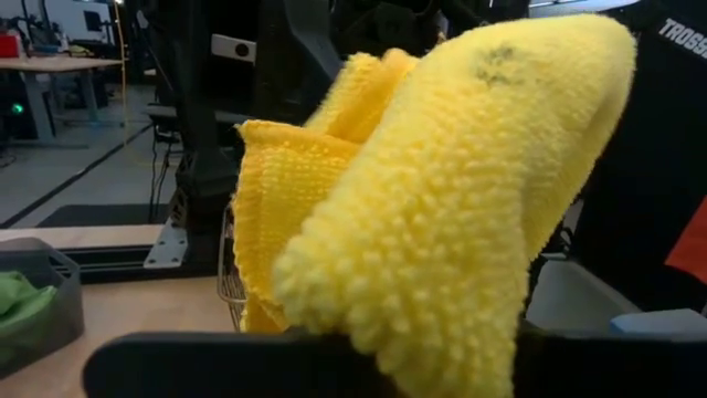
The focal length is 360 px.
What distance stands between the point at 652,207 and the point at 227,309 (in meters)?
2.152

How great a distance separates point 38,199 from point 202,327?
315.4 cm

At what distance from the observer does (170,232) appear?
1.906 feet

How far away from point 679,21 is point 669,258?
1.634m

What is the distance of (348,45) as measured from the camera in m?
0.186

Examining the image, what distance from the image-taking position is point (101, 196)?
2.790 metres

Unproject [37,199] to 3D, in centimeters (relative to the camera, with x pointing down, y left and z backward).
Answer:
(-2.3, 241.0, -267.2)

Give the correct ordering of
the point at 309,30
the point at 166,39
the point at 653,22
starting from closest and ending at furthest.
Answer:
the point at 309,30, the point at 166,39, the point at 653,22

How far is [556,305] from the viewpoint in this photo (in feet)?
6.131

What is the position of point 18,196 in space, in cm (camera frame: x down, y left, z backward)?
(-4.8, 257.1, -269.4)

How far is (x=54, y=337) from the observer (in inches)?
15.06

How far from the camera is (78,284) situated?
0.400 m

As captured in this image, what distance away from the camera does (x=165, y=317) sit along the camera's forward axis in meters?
0.445

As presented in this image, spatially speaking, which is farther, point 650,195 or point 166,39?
point 650,195

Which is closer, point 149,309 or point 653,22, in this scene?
point 149,309

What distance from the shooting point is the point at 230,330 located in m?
0.434

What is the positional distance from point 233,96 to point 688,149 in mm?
2185

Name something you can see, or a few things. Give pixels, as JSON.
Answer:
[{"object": "bunched cloth", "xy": [443, 221]}]
